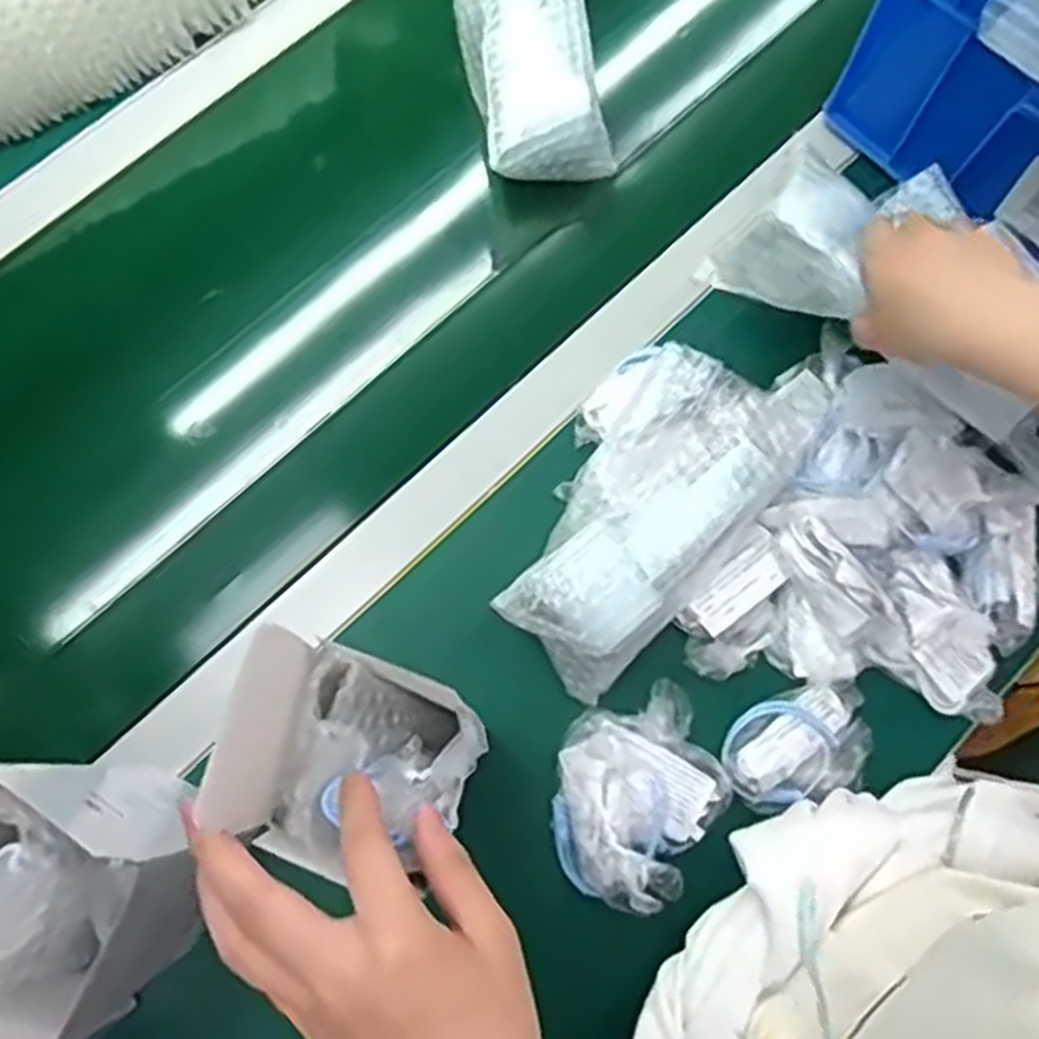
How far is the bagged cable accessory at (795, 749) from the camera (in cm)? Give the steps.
Edge pixels: (725, 772), (865, 725)
True span ~ 8.4 cm
Apparent span = sqrt((865 - 725)**2 + (772 - 725)**2) = 148 px
Focal length ~ 920 px
Depth = focal length * true span / apparent span = 920 * 8.4 / 148 = 52.2 cm
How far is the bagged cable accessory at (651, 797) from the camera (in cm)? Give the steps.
Edge pixels: (656, 682), (656, 914)
True span ~ 12.7 cm
Apparent span = 914 - 682 = 232 px
Depth = focal length * true span / apparent span = 920 * 12.7 / 232 = 50.4 cm
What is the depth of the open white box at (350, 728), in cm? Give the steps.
Edge pixels: (222, 720), (459, 814)
True span ~ 10.0 cm
Apparent span = sqrt((459 - 222)**2 + (814 - 720)**2) = 255 px
Depth = focal length * true span / apparent span = 920 * 10.0 / 255 = 36.1 cm
